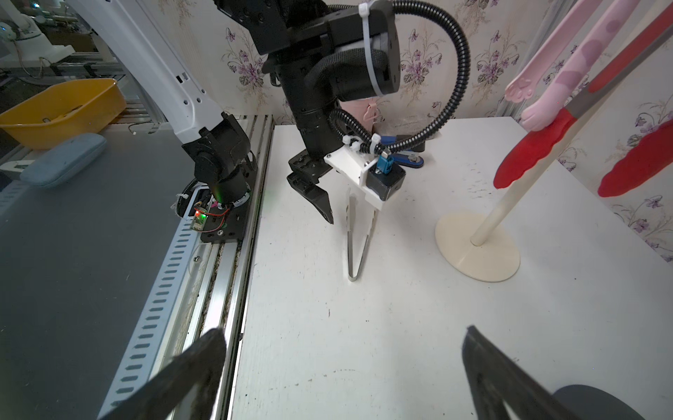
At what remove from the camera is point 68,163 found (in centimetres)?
48.3

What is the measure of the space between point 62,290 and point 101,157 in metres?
0.326

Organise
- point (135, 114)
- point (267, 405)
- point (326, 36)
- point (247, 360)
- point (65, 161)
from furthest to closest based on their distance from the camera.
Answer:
point (135, 114)
point (65, 161)
point (247, 360)
point (267, 405)
point (326, 36)

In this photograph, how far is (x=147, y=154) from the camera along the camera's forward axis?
1.805 ft

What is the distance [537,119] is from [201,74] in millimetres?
699

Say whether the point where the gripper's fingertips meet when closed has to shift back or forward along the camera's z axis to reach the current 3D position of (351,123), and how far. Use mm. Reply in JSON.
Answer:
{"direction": "forward", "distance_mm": 167}

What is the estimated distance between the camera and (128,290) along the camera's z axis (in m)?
0.349

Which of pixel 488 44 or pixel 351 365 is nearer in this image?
pixel 351 365

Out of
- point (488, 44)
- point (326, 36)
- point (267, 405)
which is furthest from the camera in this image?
point (488, 44)

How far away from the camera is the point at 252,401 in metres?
0.273

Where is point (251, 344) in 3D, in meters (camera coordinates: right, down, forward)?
(-0.115, 0.167, 0.310)

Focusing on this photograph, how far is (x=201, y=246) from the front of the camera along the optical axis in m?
0.400

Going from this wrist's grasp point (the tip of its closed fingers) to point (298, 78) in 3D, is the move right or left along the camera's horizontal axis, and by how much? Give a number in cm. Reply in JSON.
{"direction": "left", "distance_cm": 4.1}

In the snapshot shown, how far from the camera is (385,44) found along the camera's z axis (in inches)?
8.35

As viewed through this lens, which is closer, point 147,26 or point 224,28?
point 147,26

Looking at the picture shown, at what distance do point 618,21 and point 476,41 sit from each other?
54.3 centimetres

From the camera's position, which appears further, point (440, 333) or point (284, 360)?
point (440, 333)

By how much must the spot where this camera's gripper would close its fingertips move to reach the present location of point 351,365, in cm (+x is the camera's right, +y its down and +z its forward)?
(1.5, 13.4, 20.2)

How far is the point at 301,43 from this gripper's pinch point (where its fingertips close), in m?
0.238

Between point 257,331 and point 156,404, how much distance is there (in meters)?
0.284

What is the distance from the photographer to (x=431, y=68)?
0.644m

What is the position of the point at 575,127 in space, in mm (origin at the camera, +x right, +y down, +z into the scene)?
(237, -76, 236)

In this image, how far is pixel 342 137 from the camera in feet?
0.907

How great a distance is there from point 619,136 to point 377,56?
62.6 cm

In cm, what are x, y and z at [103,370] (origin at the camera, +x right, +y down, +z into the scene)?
(-28.7, 18.4, 28.7)

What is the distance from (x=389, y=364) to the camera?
299 mm

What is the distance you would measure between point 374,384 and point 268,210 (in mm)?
315
